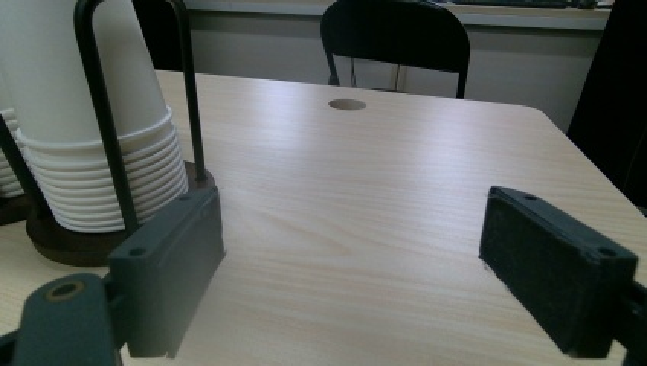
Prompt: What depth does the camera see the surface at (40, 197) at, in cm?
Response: 19.2 cm.

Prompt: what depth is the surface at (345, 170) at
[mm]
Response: 280 mm.

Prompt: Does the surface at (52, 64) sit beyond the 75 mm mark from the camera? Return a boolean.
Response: True

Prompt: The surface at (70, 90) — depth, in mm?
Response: 153 mm.

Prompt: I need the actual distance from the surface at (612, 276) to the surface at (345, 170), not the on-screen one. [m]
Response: 0.227 m.

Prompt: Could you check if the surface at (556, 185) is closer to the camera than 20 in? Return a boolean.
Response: True

